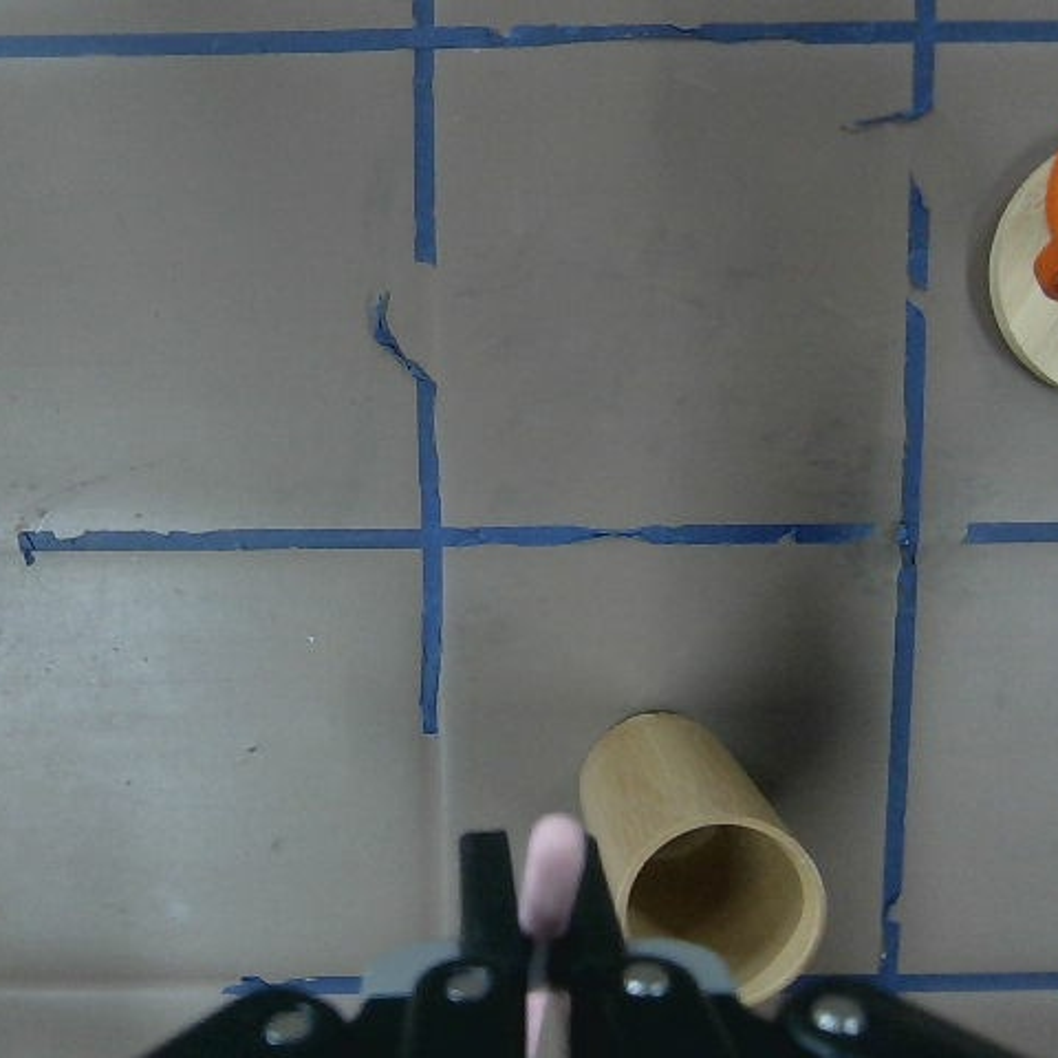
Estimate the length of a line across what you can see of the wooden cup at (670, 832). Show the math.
Real size ≈ 14.2 cm
Edge pixels: (600, 738), (784, 983)
Apparent size = √((784 - 600)² + (983 - 738)²) = 306 px
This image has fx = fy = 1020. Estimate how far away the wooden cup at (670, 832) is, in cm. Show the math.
Distance from the camera = focal length × real size / apparent size = 1020 × 14.2 / 306 = 47.3 cm
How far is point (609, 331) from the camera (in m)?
0.49
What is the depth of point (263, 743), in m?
0.52
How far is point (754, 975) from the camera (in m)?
0.41
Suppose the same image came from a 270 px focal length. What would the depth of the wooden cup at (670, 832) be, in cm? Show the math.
Distance from the camera = focal length × real size / apparent size = 270 × 14.2 / 306 = 12.5 cm
